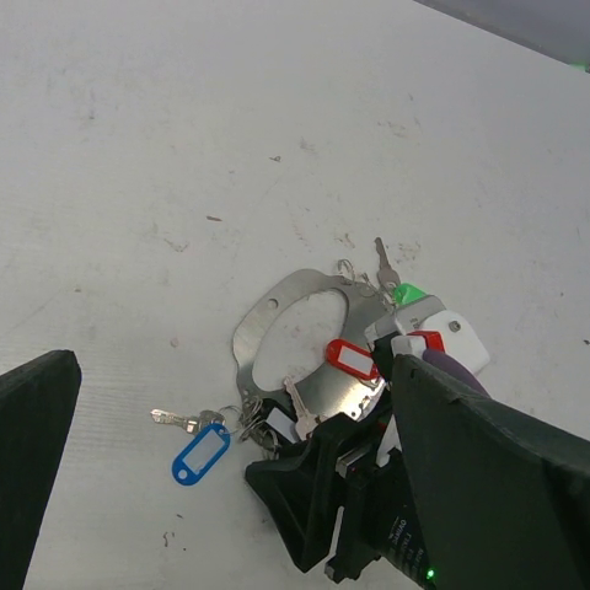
For a viewer looking at a mirror reflection of this photo, which item sits on the left-hand side, the blue tag at <194, 461> or the red tag at <347, 357>?
Answer: the red tag
If sunlight bounced off a mirror at the red tag at <347, 357> and landed on the blue tag at <194, 461>, which way in the frame would the reflected light travel, right or left?
Answer: left
Compared with the blue tag at <194, 461>, does the red tag at <347, 357> have more room between it and the photo's bottom edge?
Answer: yes
